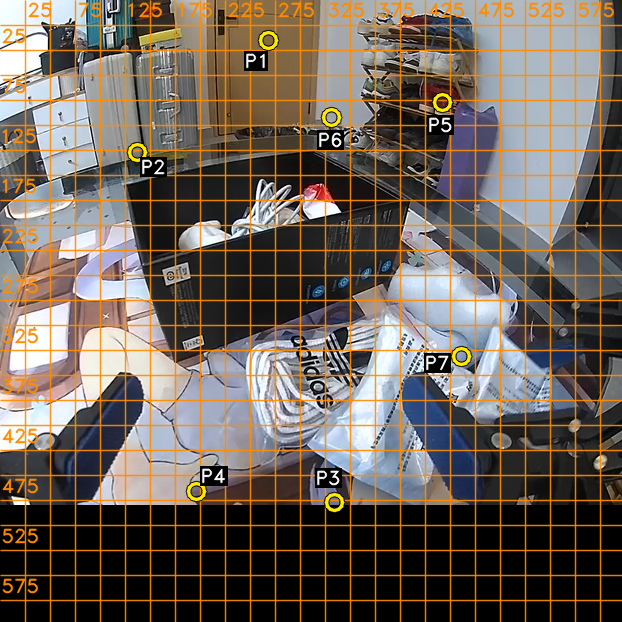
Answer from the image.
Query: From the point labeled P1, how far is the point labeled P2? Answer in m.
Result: about 1.38m
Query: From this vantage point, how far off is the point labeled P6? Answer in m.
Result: about 2.49m
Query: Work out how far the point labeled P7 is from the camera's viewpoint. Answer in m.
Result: about 0.19m
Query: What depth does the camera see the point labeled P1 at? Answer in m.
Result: about 2.04m
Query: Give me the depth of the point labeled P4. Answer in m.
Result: about 0.10m
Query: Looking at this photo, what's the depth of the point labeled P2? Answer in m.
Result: about 1.61m
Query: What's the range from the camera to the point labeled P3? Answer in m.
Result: about 0.11m
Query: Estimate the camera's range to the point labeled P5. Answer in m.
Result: about 1.31m
